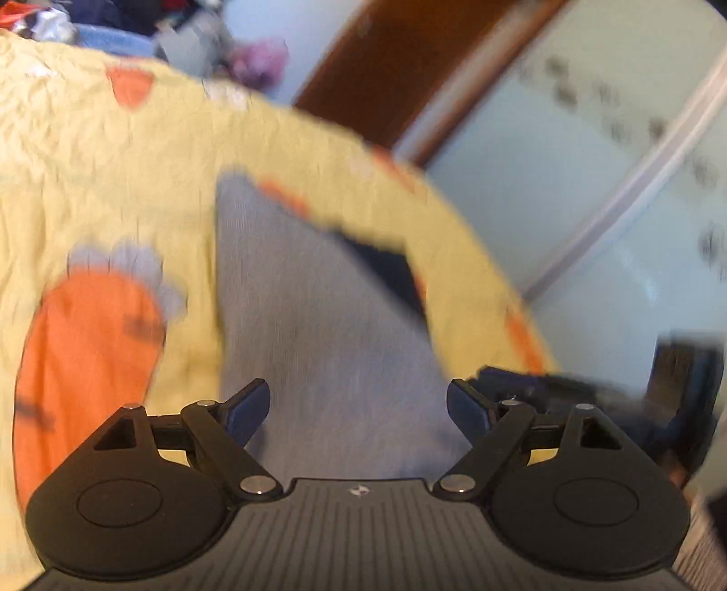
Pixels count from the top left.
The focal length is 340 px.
(1) 2.8 m — is point x=397, y=40 closer than that to the camera? Reply YES or NO.
Solution: YES
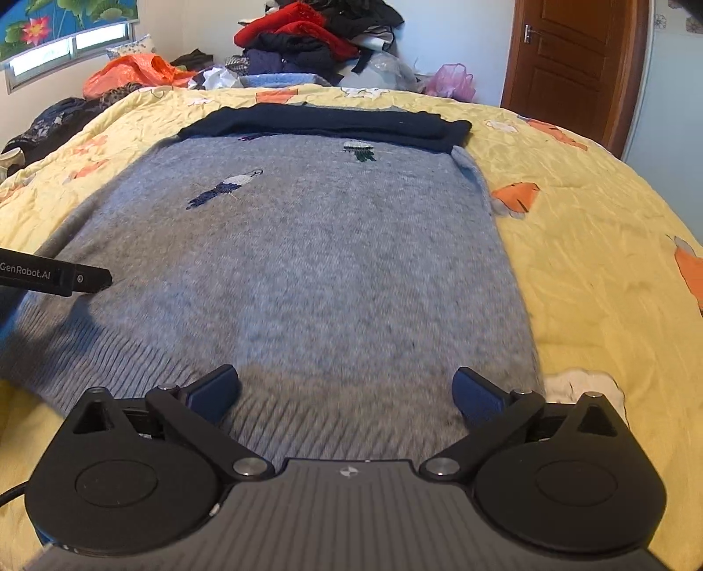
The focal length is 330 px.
(2) 2 m — is point x=298, y=39 closer than that to the camera? Reply YES or NO.
Solution: YES
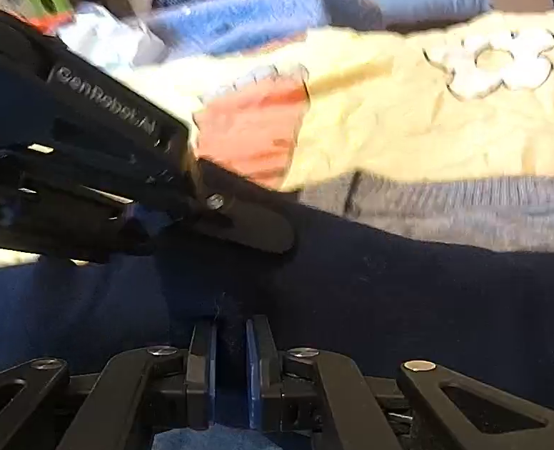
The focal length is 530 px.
(3) 0.2 m — is point x=154, y=376 closer than that to the camera? Reply YES or NO.
Solution: YES
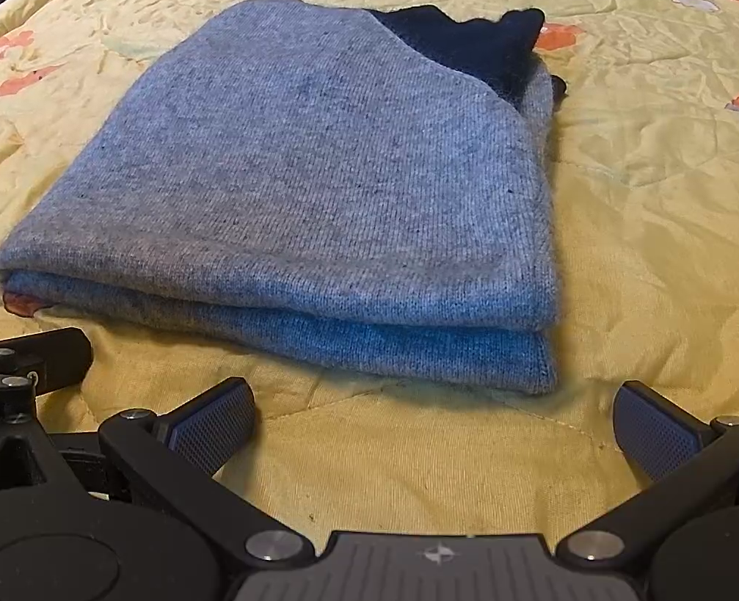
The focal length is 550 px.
(4) 0.3 m — is point x=343, y=147 closer than that to the camera? Reply YES or NO.
Solution: YES
